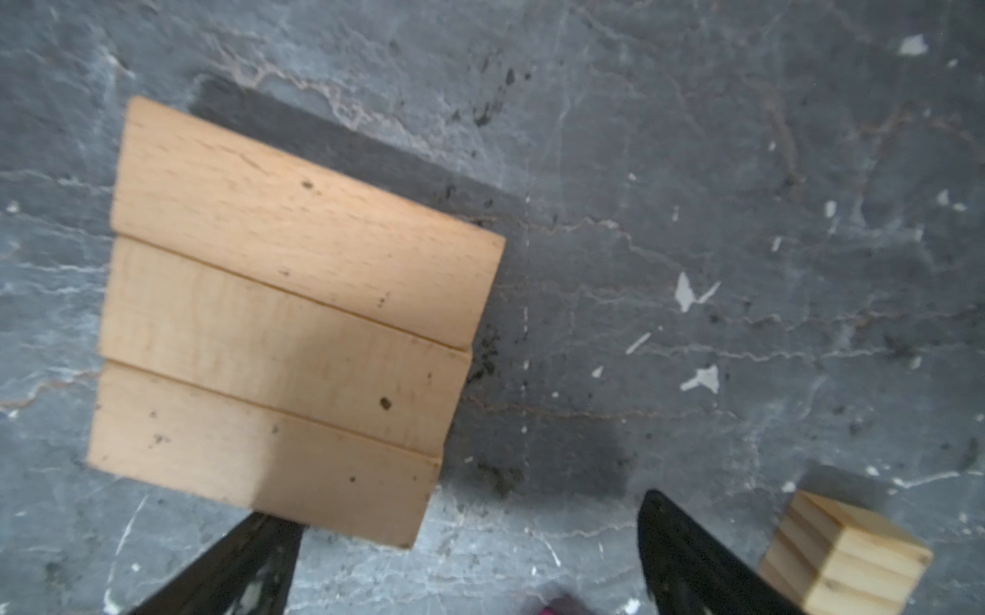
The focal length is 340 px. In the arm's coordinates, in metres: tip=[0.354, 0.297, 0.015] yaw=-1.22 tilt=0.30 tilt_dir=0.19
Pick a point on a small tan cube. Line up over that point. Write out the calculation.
Small tan cube: pixel (847, 559)
Spot straight below the gripper: (467, 493)
Error right in the image ~ 0.102 m
Error up in the image ~ -0.013 m
Image right, in the arm's axes = (cos(yaw), sin(yaw)) = (cos(-1.22), sin(-1.22)) = (0.344, -0.939)
Image up, in the arm's axes = (-sin(yaw), cos(yaw)) = (0.939, 0.344)
Move = error right * image right + error up * image up = 0.102 * (0.344, -0.939) + (-0.013) * (0.939, 0.344) = (0.023, -0.100) m
New position = tip + move = (0.354, 0.297) + (0.023, -0.100) = (0.377, 0.197) m
Distance to move = sqrt(0.023**2 + (-0.100)**2) = 0.103 m
Lined up before the move (within 0.02 m)? 0.103 >= 0.02, so no
